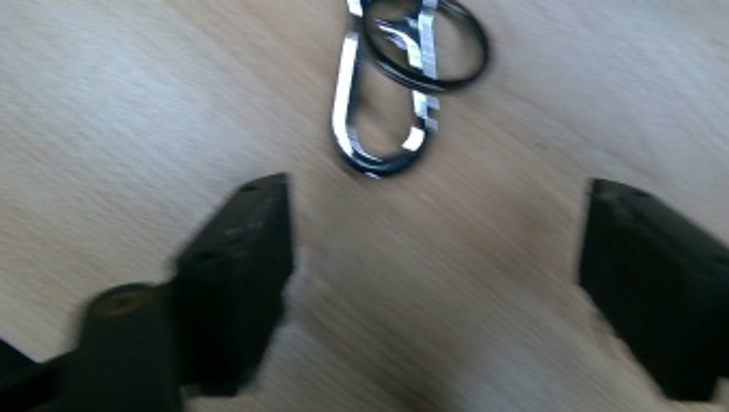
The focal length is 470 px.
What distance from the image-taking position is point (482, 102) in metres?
0.11

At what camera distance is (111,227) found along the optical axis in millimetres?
119

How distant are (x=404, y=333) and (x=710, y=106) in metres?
0.09

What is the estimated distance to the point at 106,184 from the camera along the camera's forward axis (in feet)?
0.39

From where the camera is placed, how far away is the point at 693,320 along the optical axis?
0.06 metres

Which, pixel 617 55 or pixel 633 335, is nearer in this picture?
pixel 633 335

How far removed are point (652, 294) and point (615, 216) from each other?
1.5 centimetres

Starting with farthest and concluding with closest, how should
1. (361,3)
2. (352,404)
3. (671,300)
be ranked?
(352,404) > (361,3) > (671,300)

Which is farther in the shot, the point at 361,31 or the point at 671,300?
the point at 361,31

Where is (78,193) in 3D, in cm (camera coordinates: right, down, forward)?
(-6.9, -0.3, 11.8)

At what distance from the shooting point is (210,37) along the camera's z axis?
110 millimetres

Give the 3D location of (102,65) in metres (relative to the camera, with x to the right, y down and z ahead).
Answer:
(-0.061, -0.033, 0.113)

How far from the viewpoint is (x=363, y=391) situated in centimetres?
12.3

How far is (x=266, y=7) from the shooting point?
10.8 centimetres

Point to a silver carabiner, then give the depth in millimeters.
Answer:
(344,95), 109 millimeters

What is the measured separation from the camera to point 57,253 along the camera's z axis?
121 millimetres

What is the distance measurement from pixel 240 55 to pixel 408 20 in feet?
0.13
